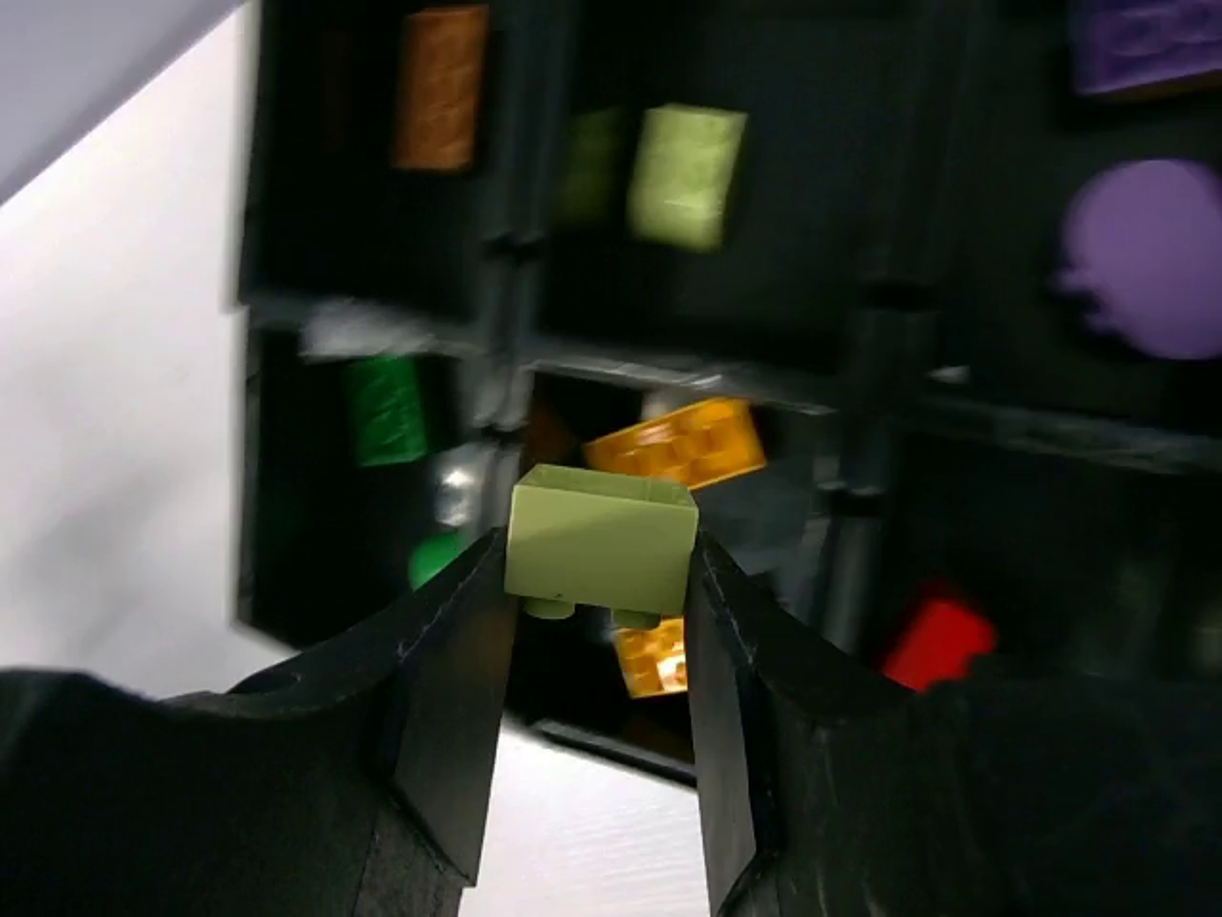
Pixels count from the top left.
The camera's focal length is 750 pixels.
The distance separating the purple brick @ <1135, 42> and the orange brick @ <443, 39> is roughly 0.245 m.
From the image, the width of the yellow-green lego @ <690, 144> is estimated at 0.036 m.
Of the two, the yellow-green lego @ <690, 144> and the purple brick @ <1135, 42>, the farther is the yellow-green lego.
